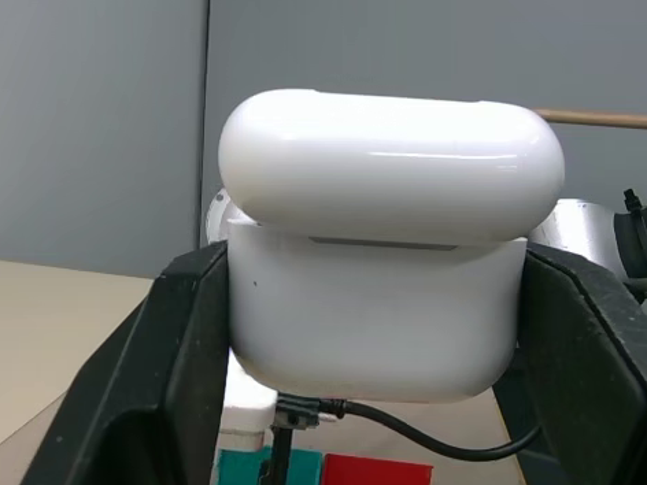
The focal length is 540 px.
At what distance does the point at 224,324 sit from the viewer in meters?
0.090

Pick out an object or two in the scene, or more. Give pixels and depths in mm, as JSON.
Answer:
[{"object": "white case", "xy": [388, 254], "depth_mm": 87}, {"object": "lid", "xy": [391, 163], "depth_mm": 74}]

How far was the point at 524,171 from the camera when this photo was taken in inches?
2.92

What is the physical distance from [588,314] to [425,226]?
24 millimetres

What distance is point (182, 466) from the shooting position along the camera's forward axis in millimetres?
67

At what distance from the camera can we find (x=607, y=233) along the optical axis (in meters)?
0.309

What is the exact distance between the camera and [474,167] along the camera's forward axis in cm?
7.4

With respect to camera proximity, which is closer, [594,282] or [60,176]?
[594,282]

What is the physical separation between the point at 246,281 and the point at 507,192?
1.68 inches

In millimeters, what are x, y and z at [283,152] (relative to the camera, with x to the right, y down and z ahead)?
(-6, -12, 74)

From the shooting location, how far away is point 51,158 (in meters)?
0.880

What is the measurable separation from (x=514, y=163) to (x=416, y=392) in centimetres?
4.1

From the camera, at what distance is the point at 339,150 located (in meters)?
0.074

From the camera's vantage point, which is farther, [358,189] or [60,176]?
[60,176]

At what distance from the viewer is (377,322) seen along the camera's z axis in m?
0.089

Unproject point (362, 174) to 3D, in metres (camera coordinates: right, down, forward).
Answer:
(0.005, -0.009, 0.074)
